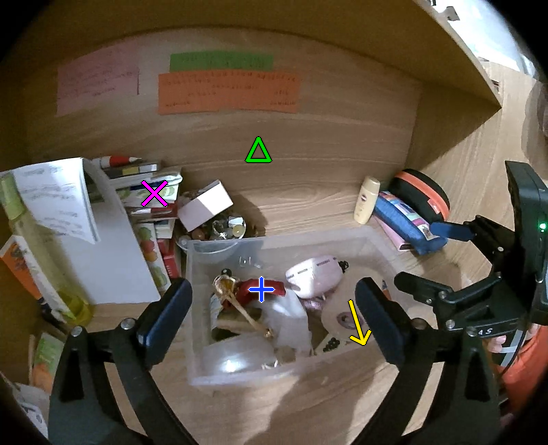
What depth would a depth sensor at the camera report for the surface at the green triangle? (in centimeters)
around 31.4 centimeters

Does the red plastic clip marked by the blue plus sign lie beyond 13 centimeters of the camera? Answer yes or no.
yes

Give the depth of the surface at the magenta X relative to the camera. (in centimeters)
around 19.6 centimeters

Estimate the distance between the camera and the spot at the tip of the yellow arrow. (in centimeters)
around 14.6 centimeters

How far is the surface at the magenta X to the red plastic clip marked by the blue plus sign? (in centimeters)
around 14.7 centimeters

